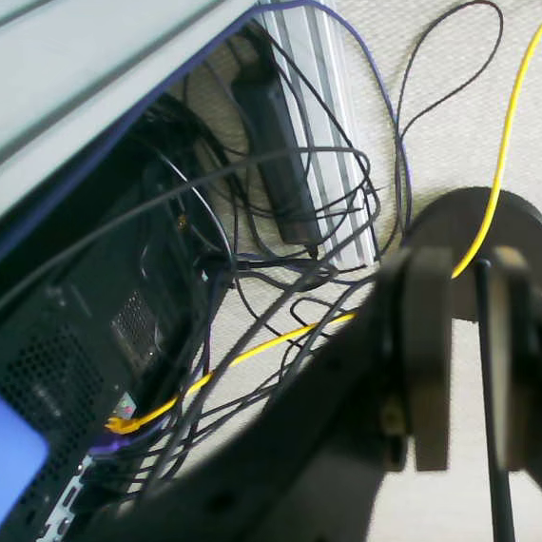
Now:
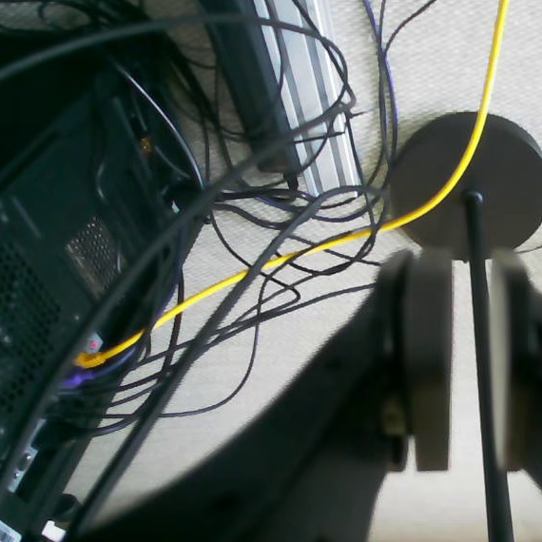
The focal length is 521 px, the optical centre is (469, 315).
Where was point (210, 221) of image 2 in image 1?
[235, 285]
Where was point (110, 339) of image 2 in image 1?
[143, 404]
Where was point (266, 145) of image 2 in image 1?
[291, 220]
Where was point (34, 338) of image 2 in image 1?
[80, 410]
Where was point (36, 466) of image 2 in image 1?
[73, 530]
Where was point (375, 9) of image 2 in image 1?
[393, 100]
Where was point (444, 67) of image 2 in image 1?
[455, 149]
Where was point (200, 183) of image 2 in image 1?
[228, 253]
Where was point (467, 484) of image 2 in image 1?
[475, 534]
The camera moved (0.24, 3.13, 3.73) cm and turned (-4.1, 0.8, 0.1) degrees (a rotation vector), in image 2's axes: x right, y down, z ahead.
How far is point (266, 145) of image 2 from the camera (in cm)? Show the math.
Same point in image 1: (291, 220)
Lens distortion: small
Corrected for the turn = (291, 220) rotated by (4.1, -0.8, -0.1) degrees = (280, 181)
Parallax in y = 181 − 145 = 36 px
Pixels from centre = 181 − 315 = -134 px
Depth = (focal length × move down − pixels from centre × move ahead) ÷ parallax = (521 × 3.13 − (-134) × 3.73) ÷ 36 = (1630.73 − (-499.82)) ÷ 36 = 2130.55 ÷ 36 = 59.2 cm
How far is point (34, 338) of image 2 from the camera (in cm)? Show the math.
Same point in image 1: (80, 410)
Lens distortion: small
Corrected for the turn = (80, 410) rotated by (4.1, -0.8, -0.1) degrees = (73, 373)
Parallax in x = 73 − 34 = 39 px
Pixels from centre = 73 − 469 = -396 px
Depth = (focal length × move right − pixels from centre × move ahead) ÷ parallax = (521 × 0.24 − (-396) × 3.73) ÷ 39 = (125.04 − (-1477.08)) ÷ 39 = 1602.12 ÷ 39 = 41.1 cm
